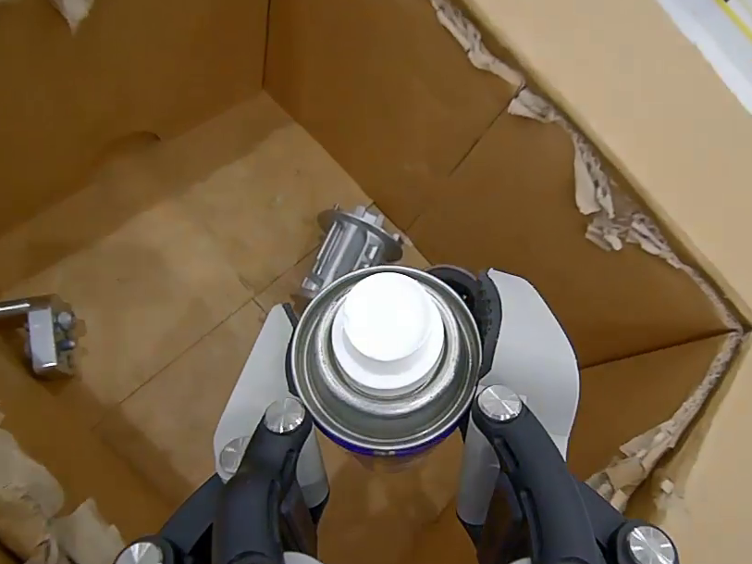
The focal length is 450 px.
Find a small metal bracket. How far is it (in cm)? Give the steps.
Location: (41, 332)
Edge pixels: (15, 300), (74, 366)
Size in the image = sqrt((74 - 15)^2 + (366 - 300)^2) = 89 px
Actual size: about 4.1 cm
Depth = focal length * actual size / size in the image = 450 * 4.1 / 89 = 20.7 cm
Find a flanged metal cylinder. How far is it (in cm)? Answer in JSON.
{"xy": [350, 249], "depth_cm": 25.8}
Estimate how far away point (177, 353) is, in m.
0.256
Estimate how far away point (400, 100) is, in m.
0.243
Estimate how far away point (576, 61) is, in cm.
19.9
